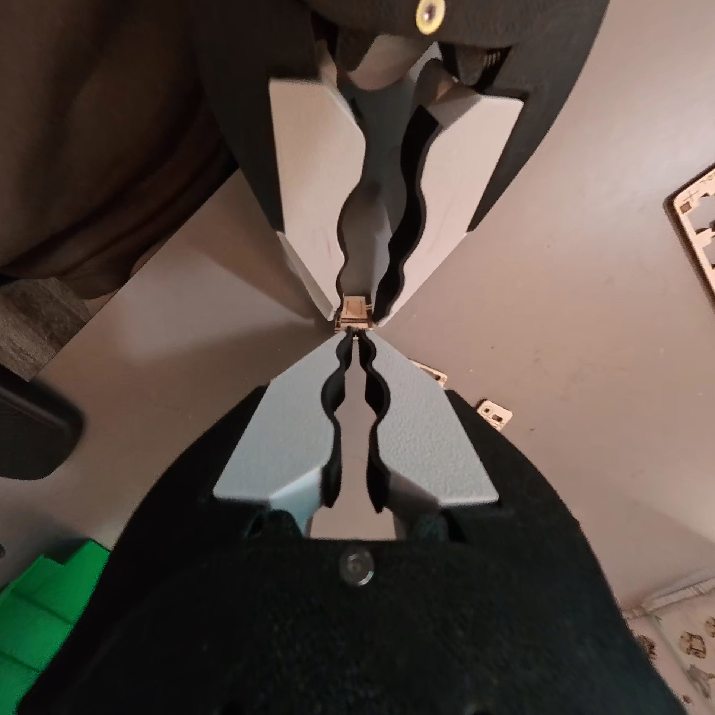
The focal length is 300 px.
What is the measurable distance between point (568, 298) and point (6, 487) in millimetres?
420

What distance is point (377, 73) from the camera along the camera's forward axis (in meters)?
0.091

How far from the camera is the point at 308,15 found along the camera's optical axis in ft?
0.202

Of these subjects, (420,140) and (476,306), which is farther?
(476,306)

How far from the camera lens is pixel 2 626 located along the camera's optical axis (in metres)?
0.191

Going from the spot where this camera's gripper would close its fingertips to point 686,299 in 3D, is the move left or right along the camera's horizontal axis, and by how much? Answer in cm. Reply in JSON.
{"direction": "right", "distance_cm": 18.0}

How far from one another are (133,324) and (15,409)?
8.7 cm

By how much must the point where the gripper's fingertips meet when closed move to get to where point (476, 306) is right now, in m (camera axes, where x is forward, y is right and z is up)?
(0.018, 0.068, 0.014)

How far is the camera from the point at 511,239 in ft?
0.513

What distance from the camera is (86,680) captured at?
1.53 inches

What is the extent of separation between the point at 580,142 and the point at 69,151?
23.5 centimetres

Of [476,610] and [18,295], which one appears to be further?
[18,295]

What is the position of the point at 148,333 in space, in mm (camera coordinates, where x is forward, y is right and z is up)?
(183, -127, 15)

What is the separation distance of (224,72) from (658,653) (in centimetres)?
44.6

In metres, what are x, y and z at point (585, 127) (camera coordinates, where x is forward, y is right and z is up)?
(0.137, 0.104, 0.105)

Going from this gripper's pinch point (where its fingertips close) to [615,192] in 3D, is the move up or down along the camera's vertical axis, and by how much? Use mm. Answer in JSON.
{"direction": "up", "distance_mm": 66}

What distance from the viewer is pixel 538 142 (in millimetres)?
91

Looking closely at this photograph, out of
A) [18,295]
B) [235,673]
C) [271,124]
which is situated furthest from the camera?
[18,295]

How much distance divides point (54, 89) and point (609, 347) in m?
0.292

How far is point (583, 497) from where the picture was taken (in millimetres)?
220

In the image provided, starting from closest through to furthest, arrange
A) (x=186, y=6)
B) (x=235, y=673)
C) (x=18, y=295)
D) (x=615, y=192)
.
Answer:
(x=235, y=673)
(x=186, y=6)
(x=615, y=192)
(x=18, y=295)

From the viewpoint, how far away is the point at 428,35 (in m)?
0.064

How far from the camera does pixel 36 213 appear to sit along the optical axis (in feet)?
0.480

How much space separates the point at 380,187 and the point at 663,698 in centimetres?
17.3

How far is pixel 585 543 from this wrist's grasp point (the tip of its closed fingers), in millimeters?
116

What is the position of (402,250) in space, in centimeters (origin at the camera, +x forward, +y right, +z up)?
(11.8, 1.7, 4.2)

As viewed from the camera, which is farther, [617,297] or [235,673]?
[617,297]
